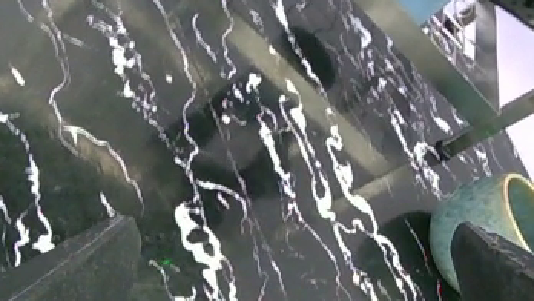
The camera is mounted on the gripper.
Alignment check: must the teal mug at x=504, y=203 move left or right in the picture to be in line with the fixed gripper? left
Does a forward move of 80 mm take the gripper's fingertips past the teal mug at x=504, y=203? No
